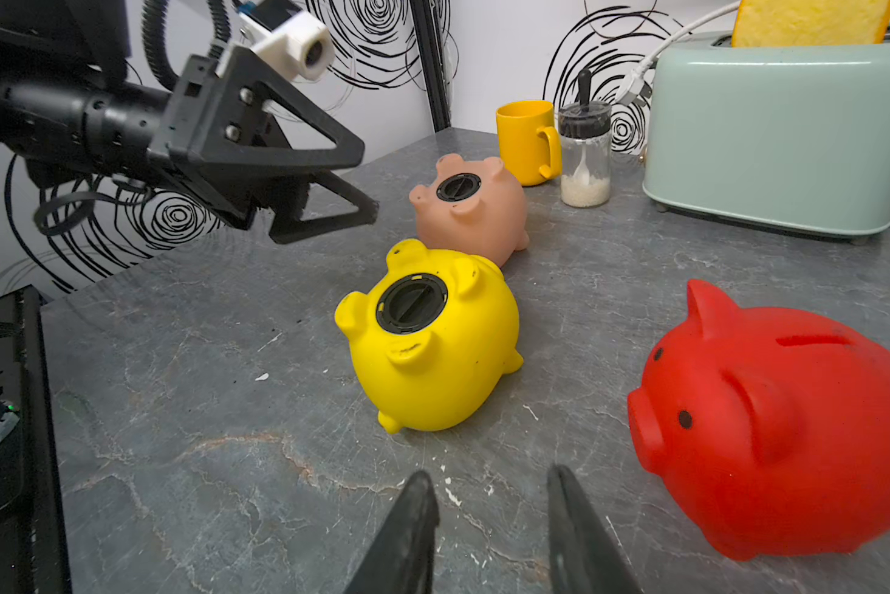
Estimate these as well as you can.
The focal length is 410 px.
The off-center distance of the red piggy bank near (x=782, y=431) from the gripper centerline is 4.2 inches to the right.
The left/right displacement of the yellow piggy bank near (x=430, y=329) relative to the tool tip is 1.3 inches to the left.
The fingertips would draw even with the yellow piggy bank near (x=430, y=329) after a forward move of 4.8 inches.
